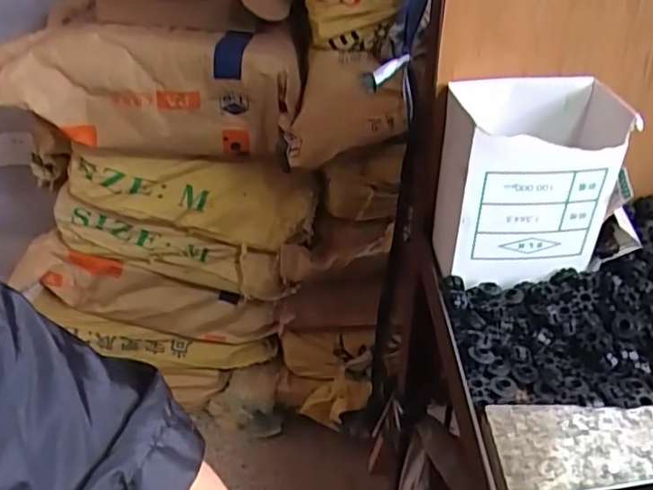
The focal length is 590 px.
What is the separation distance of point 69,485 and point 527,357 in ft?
1.075

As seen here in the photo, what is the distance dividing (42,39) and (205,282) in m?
0.531

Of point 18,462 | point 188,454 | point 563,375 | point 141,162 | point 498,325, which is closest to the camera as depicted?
point 18,462

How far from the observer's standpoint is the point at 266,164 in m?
1.037

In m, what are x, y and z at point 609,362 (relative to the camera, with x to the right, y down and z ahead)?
(0.199, 0.083, 0.434)

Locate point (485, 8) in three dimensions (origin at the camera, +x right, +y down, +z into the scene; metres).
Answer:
(0.118, -0.177, 0.453)

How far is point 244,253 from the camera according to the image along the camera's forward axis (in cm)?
111.4

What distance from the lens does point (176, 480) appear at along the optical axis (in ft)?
0.854

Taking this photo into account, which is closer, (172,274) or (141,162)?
(141,162)

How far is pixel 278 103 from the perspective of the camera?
0.917 meters

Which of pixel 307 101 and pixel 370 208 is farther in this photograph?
pixel 370 208

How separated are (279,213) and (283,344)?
1.153ft

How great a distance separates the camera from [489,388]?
0.428 m

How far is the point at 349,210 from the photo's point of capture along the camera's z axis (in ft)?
3.509

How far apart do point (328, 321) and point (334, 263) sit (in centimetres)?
24.1

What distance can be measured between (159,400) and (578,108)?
41.2 centimetres

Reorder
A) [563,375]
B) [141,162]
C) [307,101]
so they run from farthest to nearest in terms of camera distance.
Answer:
[141,162] > [307,101] > [563,375]

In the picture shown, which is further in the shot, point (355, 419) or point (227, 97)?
point (355, 419)

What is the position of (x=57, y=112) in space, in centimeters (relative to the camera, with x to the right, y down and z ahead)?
(-42.8, -21.1, 91.9)

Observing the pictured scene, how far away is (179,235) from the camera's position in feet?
3.646

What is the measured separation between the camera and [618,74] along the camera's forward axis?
50.4cm

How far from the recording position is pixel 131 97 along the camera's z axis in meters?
0.931

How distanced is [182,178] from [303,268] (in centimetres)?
27.1
